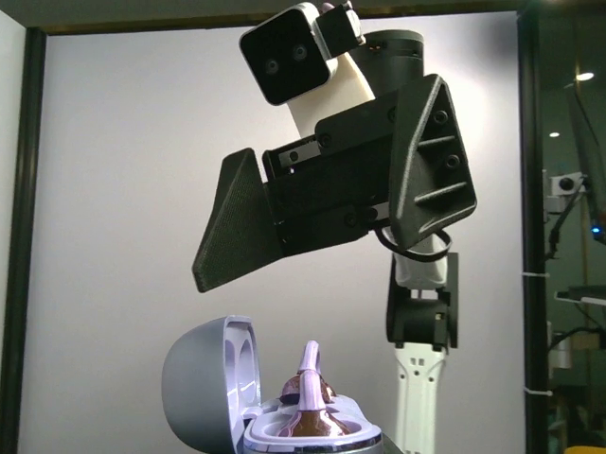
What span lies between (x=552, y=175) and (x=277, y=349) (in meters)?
0.601

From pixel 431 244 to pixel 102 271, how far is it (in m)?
0.688

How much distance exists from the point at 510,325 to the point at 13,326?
3.187 ft

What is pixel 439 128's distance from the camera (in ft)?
0.627

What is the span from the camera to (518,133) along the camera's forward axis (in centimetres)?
76.2

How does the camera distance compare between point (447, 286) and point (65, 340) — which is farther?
point (65, 340)

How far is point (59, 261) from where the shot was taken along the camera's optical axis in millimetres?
866

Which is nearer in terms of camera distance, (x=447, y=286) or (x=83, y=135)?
(x=447, y=286)

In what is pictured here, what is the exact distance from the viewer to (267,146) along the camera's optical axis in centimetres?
82.6

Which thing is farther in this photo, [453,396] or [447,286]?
[453,396]

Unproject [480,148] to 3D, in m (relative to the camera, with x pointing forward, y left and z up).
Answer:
(0.770, -0.336, 0.149)

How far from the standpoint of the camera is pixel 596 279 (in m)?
2.312

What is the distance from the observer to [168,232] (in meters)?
0.839

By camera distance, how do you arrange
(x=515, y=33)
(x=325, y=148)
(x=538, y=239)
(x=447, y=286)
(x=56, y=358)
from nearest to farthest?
(x=325, y=148) < (x=447, y=286) < (x=538, y=239) < (x=515, y=33) < (x=56, y=358)

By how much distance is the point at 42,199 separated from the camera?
0.884 meters

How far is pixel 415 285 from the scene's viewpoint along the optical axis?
513 millimetres

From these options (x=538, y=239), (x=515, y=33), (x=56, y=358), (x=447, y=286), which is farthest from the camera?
(x=56, y=358)

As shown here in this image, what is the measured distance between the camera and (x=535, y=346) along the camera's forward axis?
71.1 cm

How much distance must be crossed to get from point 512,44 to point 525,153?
21.7cm

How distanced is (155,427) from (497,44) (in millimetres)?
997

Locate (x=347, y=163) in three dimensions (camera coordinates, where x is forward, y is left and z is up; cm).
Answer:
(21.7, -2.4, 3.4)

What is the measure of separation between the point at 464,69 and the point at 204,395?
848 mm

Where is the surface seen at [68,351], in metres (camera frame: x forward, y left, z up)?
(0.845, 0.478, -0.255)
